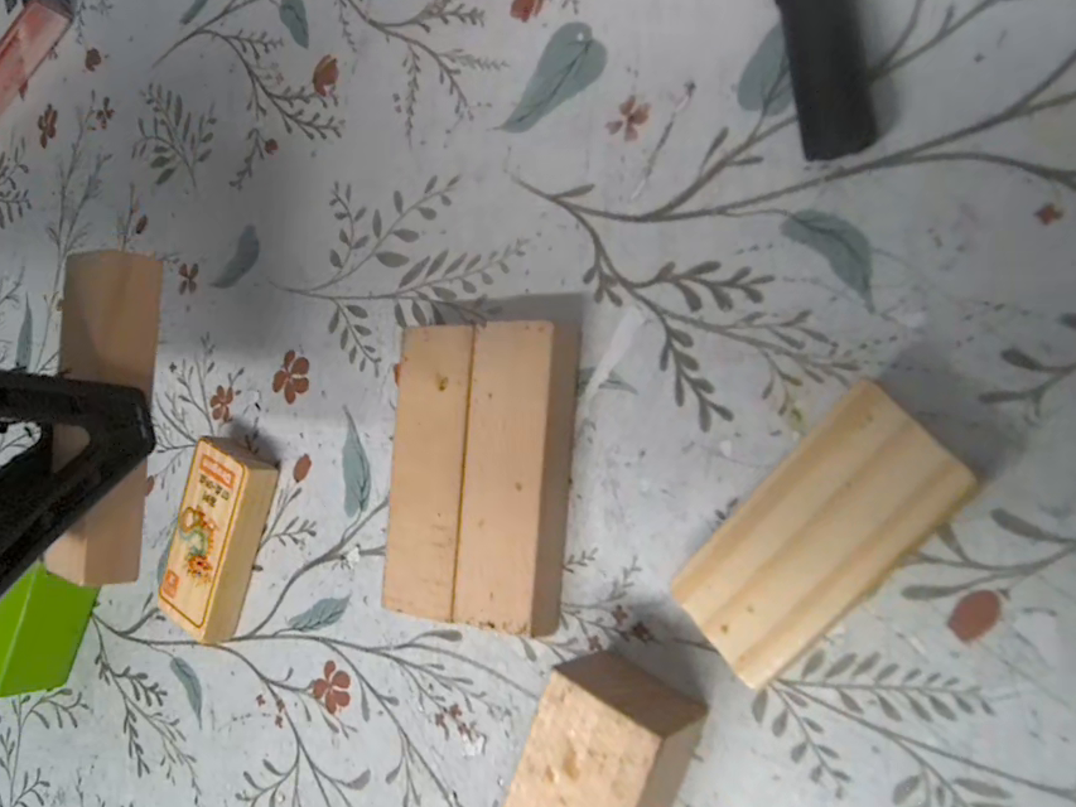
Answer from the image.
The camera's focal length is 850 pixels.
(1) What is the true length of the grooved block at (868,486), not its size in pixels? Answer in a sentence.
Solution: Lengthwise, the grooved block at (868,486) comes in at around 59 mm.
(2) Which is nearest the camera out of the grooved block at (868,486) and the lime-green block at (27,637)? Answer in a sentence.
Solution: Comparing the grooved block at (868,486) and the lime-green block at (27,637), the smaller distance from the camera belongs to the grooved block.
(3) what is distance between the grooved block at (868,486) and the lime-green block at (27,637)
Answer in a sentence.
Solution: Taking depth into account, the grooved block at (868,486) and the lime-green block at (27,637) are 301 mm apart.
